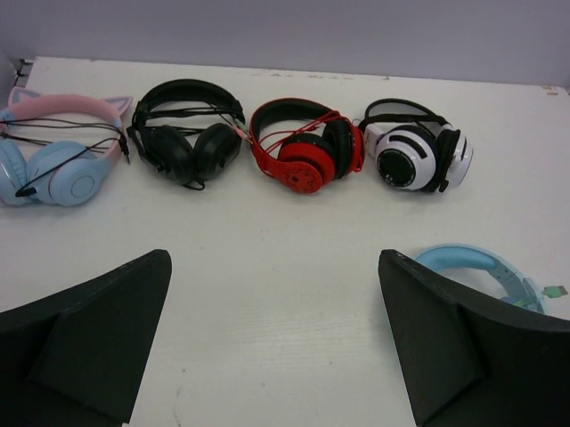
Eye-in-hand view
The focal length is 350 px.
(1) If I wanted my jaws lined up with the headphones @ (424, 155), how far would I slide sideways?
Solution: 0.201 m right
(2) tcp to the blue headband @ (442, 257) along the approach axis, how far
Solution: 0.174 m
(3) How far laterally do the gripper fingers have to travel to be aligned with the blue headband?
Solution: 0.216 m right
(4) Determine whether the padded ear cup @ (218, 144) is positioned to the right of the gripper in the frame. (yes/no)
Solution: no
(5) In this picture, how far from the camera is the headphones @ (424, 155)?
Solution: 0.495 m
